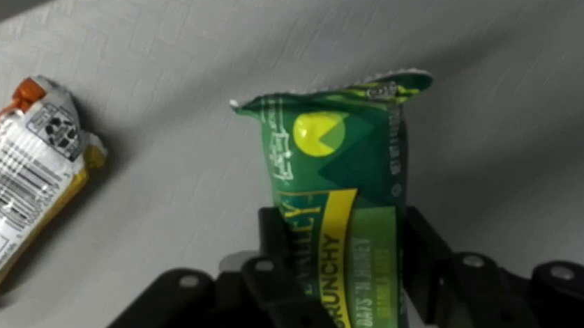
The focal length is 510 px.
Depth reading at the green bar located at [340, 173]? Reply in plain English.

152 mm.

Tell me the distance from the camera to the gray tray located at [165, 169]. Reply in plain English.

It's about 222 mm away.

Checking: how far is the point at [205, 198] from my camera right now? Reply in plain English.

Looks like 228 mm.

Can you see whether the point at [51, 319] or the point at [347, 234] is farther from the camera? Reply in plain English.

It would be the point at [51, 319].

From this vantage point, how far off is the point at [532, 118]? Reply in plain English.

Estimated at 219 mm.

